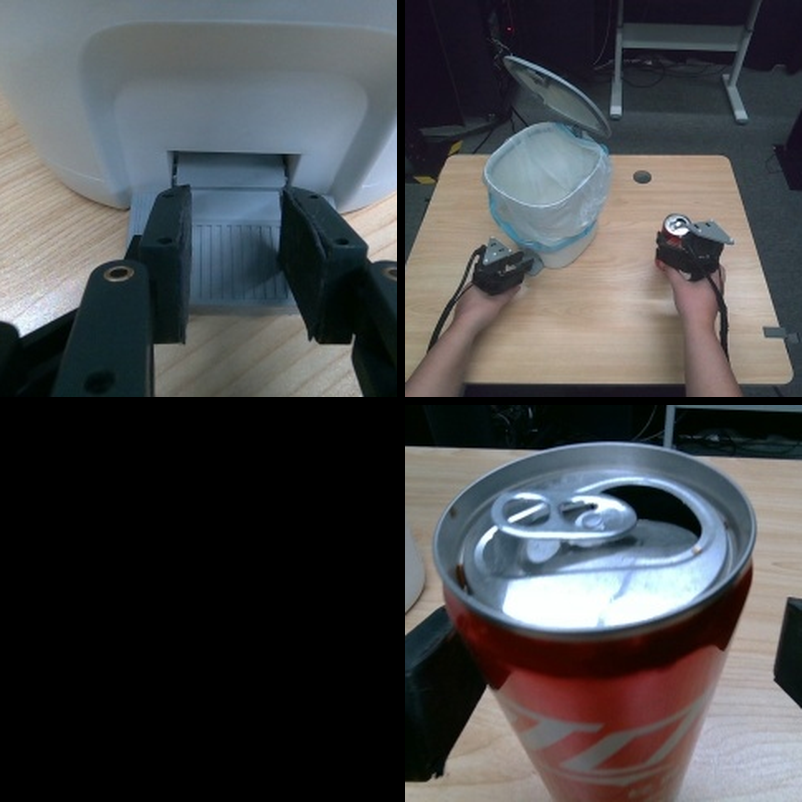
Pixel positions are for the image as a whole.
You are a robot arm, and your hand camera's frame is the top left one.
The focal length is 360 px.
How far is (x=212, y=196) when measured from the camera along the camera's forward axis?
4.35 inches

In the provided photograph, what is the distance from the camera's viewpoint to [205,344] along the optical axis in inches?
4.21

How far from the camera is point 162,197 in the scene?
0.09 metres

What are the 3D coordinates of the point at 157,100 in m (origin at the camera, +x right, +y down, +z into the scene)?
(-0.010, -0.025, 0.090)

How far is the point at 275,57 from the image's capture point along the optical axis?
2.97 inches

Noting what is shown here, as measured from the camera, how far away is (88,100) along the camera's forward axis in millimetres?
86

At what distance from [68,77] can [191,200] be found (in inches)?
1.74

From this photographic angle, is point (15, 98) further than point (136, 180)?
No

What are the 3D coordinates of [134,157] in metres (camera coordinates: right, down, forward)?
(-0.020, -0.012, 0.111)

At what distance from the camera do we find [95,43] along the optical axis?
0.236 ft

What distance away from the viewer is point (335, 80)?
0.08 metres

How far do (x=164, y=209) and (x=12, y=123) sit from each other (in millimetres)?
115

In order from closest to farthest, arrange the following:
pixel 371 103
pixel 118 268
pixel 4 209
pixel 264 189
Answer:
pixel 118 268
pixel 371 103
pixel 264 189
pixel 4 209

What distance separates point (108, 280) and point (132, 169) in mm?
55

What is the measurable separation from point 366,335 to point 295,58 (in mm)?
58

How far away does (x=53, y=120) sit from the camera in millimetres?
96

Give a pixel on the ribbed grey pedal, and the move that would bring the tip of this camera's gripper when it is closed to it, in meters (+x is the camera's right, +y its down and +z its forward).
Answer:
[235,265], offset (-0.001, 0.011, -0.015)

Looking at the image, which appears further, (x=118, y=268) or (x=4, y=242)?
(x=4, y=242)
